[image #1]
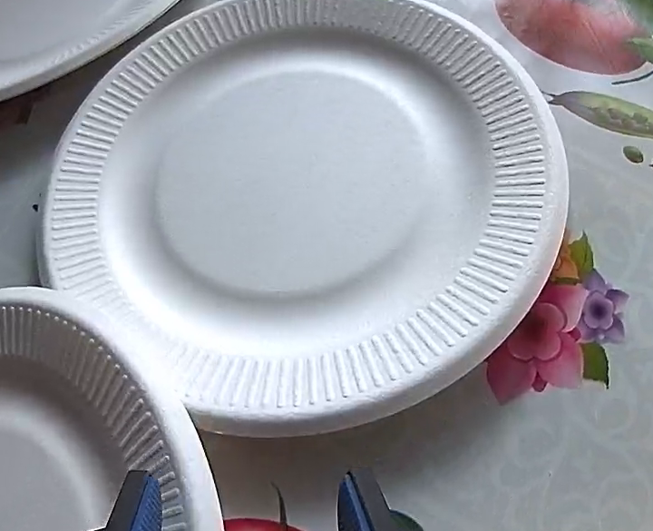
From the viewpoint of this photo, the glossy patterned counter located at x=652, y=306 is 150 millimetres away.
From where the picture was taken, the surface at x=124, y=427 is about 137 millimetres away.
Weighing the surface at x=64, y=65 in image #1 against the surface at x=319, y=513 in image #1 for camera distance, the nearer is the surface at x=319, y=513 in image #1.
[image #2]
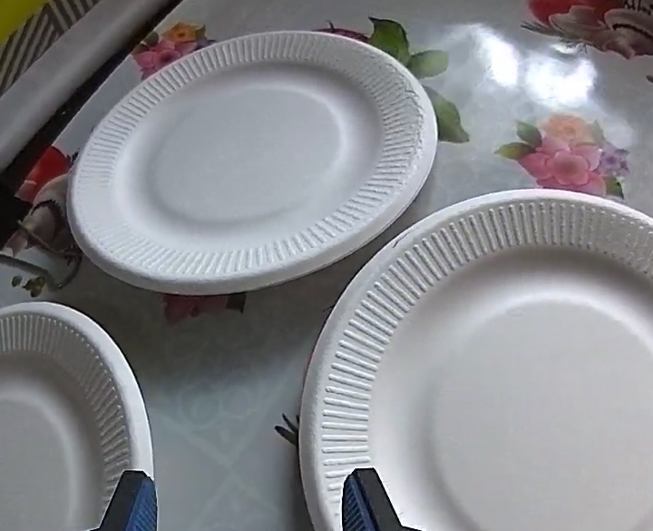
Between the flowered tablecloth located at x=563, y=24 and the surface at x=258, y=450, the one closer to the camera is the surface at x=258, y=450.
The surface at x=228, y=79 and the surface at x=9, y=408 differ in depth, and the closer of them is the surface at x=9, y=408.
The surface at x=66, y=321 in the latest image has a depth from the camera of 214 millimetres.
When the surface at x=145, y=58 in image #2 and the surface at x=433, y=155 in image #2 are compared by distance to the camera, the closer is the surface at x=433, y=155 in image #2.
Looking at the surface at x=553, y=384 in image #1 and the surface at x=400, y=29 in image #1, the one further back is the surface at x=400, y=29 in image #1.
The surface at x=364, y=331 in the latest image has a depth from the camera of 198 millimetres.
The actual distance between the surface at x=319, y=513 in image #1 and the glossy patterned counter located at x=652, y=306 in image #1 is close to 116 millimetres.
